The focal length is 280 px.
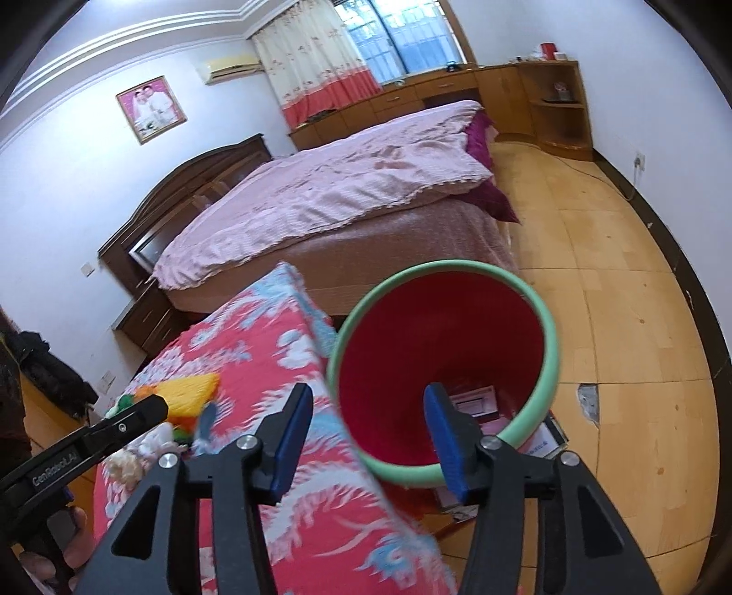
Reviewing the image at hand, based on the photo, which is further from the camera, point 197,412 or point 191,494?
point 197,412

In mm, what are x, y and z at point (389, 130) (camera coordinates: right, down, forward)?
(135, -1146, 1435)

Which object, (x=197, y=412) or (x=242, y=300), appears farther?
(x=242, y=300)

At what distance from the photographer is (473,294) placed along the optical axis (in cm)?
31.8

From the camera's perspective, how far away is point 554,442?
1.073ft

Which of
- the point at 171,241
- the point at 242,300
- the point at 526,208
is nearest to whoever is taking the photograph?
the point at 242,300

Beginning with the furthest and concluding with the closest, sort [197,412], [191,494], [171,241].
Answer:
1. [171,241]
2. [197,412]
3. [191,494]

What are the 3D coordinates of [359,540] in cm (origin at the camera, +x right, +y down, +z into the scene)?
(-0.5, 14.1, 13.7)

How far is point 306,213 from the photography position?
0.83 metres

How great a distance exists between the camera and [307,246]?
31.88 inches

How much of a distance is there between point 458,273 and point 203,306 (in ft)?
4.98

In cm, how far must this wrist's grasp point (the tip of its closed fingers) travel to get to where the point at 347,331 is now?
21.4

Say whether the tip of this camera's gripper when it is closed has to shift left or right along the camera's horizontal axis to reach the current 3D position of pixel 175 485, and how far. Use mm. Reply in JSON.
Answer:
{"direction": "left", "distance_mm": 54}

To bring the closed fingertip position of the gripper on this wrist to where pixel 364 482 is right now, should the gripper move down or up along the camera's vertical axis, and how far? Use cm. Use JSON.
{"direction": "down", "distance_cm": 7.6}

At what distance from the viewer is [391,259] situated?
2.360 ft

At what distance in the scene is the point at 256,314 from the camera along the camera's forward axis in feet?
1.29

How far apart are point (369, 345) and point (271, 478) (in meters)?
0.29

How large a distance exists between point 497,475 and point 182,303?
73.72 inches

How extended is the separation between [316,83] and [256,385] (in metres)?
3.54

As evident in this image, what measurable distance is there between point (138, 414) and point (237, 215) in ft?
5.39

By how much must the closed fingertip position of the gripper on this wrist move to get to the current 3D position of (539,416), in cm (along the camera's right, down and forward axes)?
(12.3, 3.4, 3.6)

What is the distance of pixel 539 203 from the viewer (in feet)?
4.01

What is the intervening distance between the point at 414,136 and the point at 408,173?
0.58 m

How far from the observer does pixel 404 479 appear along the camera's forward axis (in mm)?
186

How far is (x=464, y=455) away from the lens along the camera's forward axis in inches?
2.84

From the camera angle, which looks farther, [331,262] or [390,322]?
[331,262]

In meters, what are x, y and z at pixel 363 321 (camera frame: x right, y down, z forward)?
(-0.004, 0.004, 0.349)
